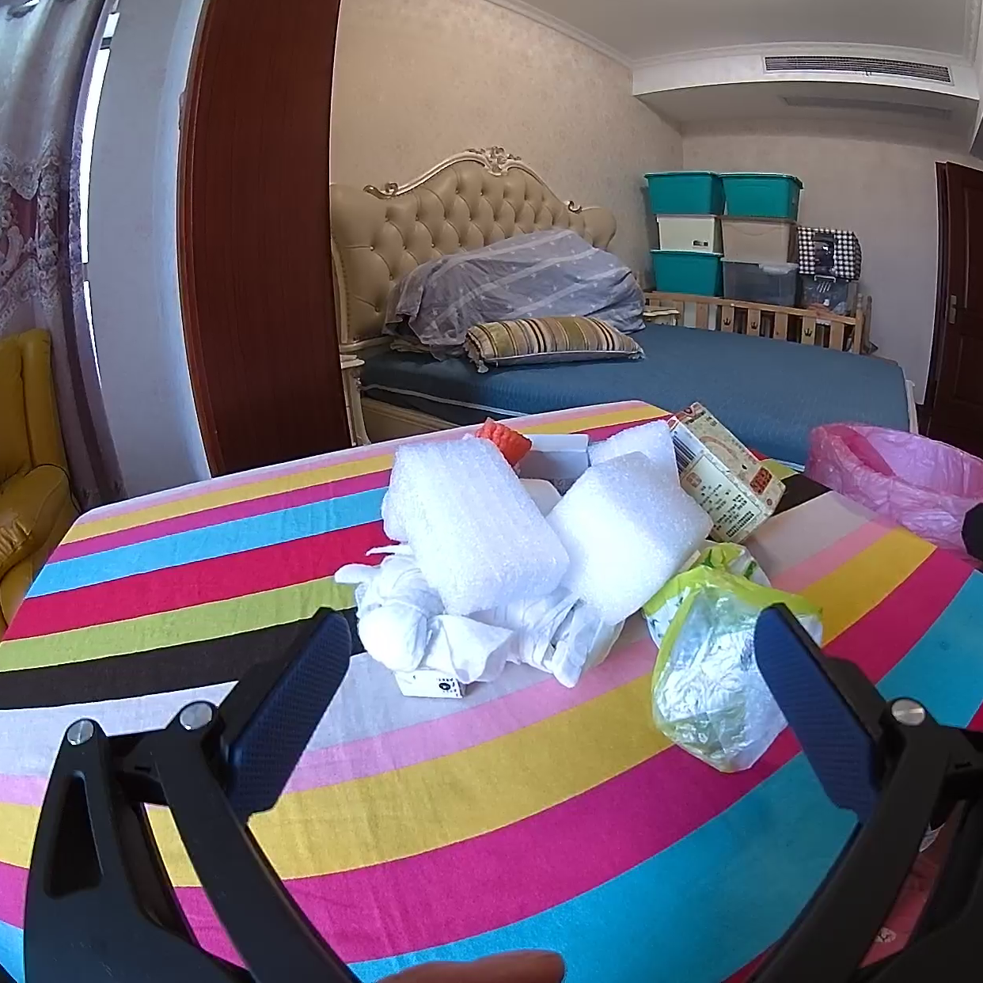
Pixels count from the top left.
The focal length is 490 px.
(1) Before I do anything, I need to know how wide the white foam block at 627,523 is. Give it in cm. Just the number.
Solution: 7.7
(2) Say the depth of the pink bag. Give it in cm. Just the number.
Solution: 37.0
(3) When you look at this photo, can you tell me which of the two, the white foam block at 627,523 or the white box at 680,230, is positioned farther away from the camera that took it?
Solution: white box
